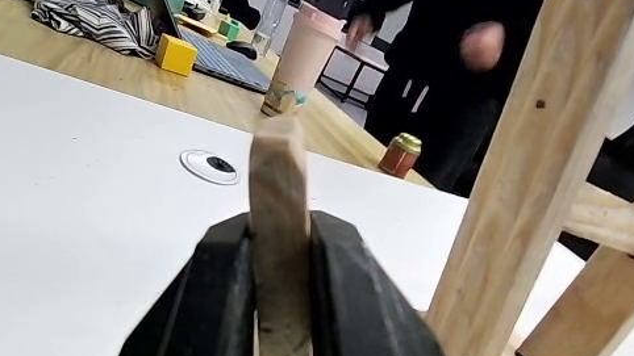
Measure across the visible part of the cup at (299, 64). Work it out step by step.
Physical size ≈ 7.4 cm
Edge pixels: (281, 57), (321, 72)
Size in the image = √((321 - 281)² + (72 - 57)²) = 43 px
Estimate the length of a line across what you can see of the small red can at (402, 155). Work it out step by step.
Physical size ≈ 5.3 cm
Edge pixels: (388, 147), (415, 163)
Size in the image = √((415 - 388)² + (163 - 147)²) = 31 px
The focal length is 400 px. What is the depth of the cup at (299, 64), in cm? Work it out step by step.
Depth = focal length × physical size / size in the image = 400 × 7.4 / 43 = 68.8 cm
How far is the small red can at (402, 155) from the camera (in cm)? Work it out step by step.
Depth = focal length × physical size / size in the image = 400 × 5.3 / 31 = 68.4 cm
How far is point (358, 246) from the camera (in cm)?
7.7
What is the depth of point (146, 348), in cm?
6.1
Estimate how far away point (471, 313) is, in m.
0.198
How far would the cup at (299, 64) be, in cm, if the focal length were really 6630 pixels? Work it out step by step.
Depth = focal length × physical size / size in the image = 6630 × 7.4 / 43 = 1141.0 cm
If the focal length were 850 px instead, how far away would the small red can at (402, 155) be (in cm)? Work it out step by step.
Depth = focal length × physical size / size in the image = 850 × 5.3 / 31 = 145.3 cm
